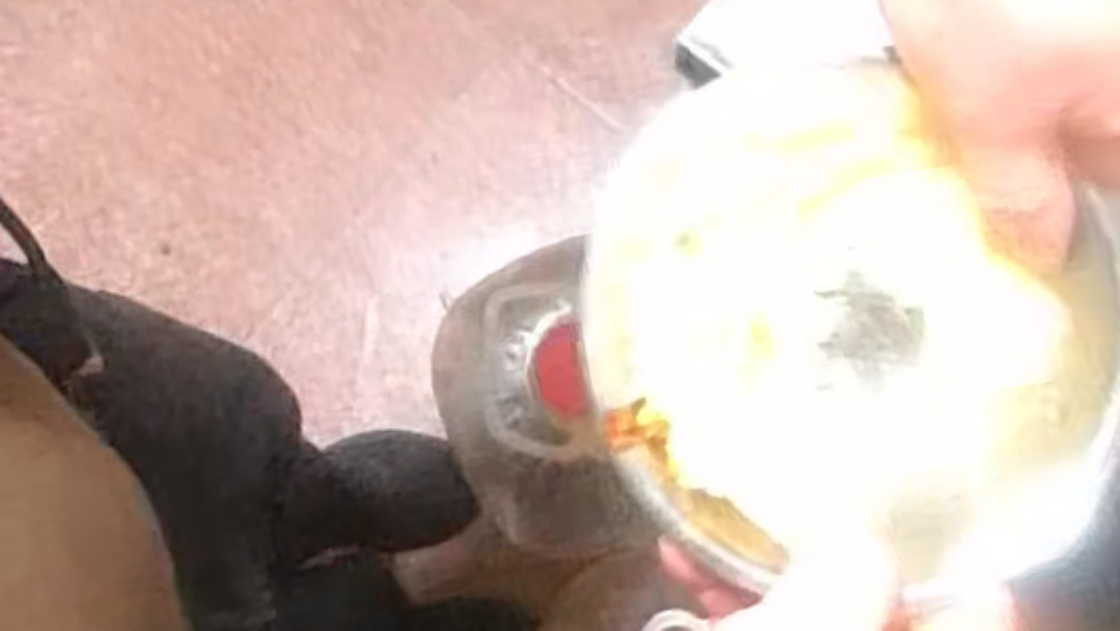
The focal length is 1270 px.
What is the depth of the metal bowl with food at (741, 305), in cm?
36.0
